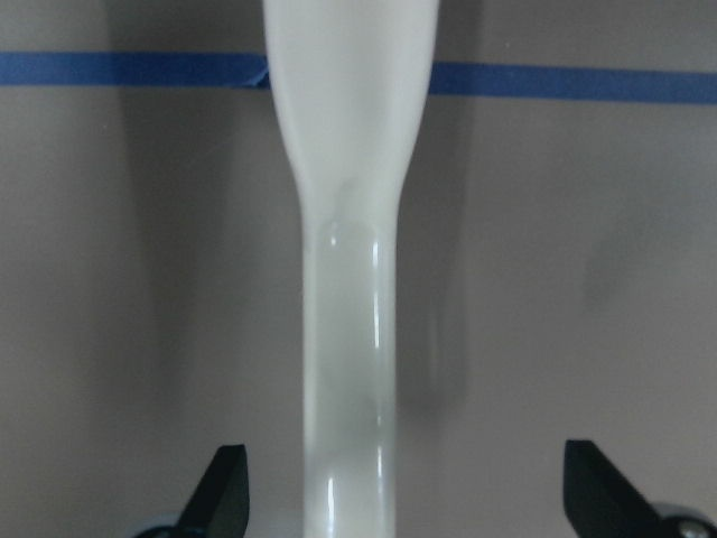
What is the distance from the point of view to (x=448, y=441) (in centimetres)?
22.3

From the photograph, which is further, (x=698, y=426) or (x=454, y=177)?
(x=698, y=426)

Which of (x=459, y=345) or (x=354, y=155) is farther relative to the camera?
(x=459, y=345)

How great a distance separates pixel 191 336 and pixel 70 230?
57 millimetres

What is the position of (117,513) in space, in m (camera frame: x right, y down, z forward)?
(-0.111, 0.110, 0.235)

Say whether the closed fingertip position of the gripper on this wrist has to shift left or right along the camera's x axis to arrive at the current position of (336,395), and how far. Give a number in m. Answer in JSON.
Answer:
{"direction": "left", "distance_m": 0.019}

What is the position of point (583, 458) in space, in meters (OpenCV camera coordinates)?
(0.057, 0.048, 0.132)

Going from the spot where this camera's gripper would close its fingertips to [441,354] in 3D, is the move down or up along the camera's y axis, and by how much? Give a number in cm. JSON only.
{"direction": "up", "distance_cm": 2.4}

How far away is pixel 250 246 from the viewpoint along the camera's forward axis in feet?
0.612

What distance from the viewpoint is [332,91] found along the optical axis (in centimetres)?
11.7

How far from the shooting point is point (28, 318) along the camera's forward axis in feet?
0.642

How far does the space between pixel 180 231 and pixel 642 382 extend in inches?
7.56

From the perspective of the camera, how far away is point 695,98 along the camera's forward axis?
171 millimetres

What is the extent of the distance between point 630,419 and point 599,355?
0.123ft

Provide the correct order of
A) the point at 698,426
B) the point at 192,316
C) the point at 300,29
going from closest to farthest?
the point at 300,29, the point at 192,316, the point at 698,426

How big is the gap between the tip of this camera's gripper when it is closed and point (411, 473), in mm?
77

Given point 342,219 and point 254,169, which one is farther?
point 254,169

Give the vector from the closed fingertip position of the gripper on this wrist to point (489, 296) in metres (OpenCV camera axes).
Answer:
(0.036, -0.048, 0.037)

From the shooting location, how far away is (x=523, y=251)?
0.190 m

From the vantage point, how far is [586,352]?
20.8 cm

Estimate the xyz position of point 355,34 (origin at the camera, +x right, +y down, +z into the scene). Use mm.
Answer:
(-1, -51, 112)

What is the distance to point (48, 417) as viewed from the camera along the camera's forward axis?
0.700ft

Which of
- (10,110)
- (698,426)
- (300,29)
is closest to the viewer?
(300,29)

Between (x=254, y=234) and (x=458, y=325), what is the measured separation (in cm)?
8.5

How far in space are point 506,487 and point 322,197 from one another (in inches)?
6.97

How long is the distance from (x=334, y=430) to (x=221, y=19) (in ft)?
0.411

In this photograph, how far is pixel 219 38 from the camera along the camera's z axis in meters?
0.160
